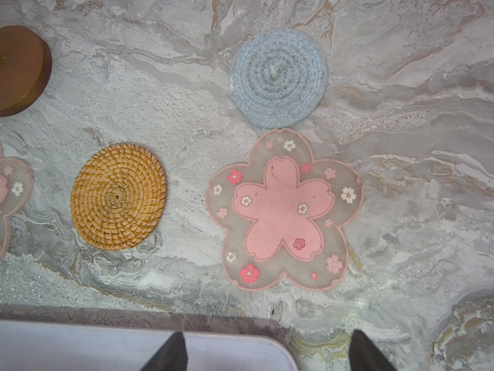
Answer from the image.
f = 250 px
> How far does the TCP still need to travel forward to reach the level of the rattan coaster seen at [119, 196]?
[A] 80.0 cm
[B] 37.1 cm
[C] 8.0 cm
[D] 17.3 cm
D
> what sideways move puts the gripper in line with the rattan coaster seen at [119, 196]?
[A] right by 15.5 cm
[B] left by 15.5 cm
B
